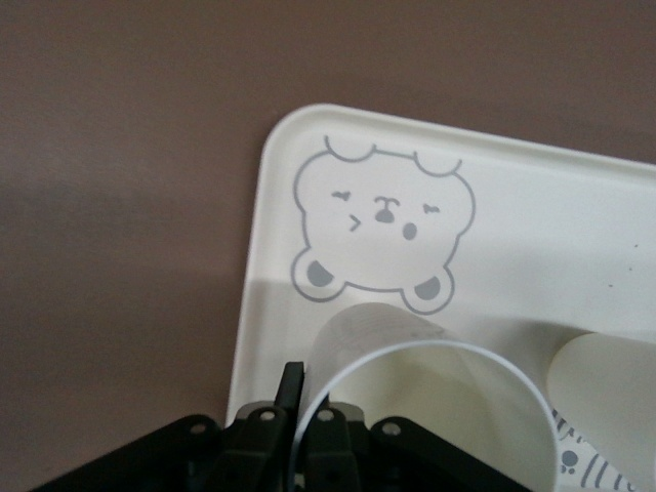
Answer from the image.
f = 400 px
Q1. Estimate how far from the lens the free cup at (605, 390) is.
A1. 8 inches

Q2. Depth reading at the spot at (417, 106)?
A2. 9 inches

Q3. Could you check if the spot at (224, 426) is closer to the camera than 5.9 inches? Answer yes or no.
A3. no

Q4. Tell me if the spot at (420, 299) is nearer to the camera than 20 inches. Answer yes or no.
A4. yes

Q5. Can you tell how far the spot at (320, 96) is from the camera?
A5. 9 inches

